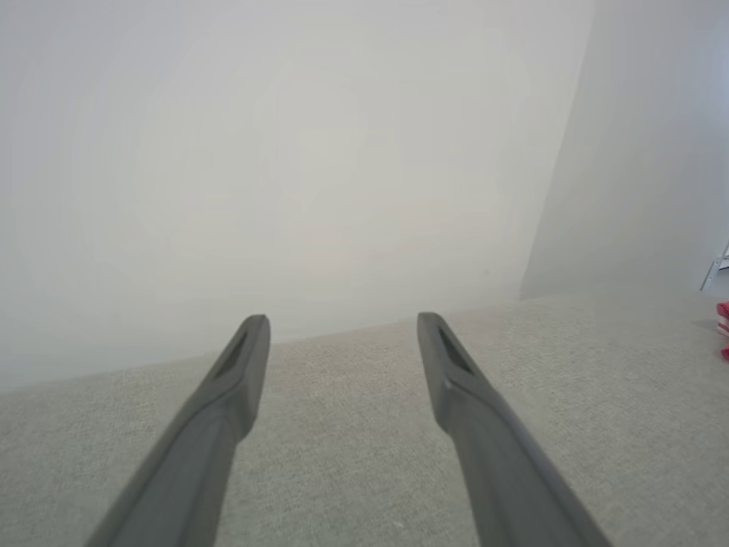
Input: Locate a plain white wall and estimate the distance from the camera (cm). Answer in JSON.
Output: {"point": [206, 167], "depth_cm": 40}
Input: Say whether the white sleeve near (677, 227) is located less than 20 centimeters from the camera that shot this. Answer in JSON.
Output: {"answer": null}
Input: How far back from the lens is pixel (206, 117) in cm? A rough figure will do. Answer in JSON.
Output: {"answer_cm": 38}
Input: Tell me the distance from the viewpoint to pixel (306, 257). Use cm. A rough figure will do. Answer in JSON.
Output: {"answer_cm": 50}
